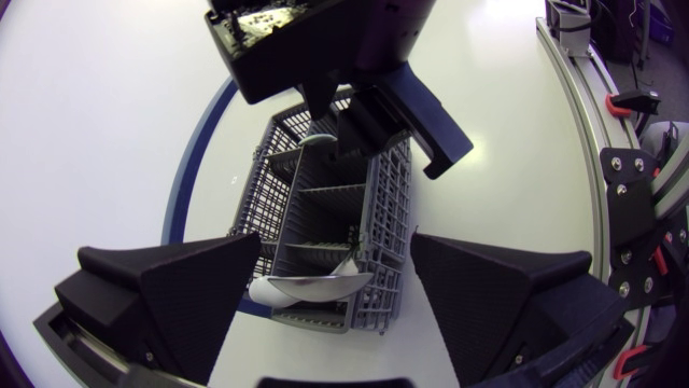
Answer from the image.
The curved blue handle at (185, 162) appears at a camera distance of 5.0 inches.
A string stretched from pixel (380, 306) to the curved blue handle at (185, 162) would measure 6.7 inches.
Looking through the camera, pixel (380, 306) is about 6.6 inches away.
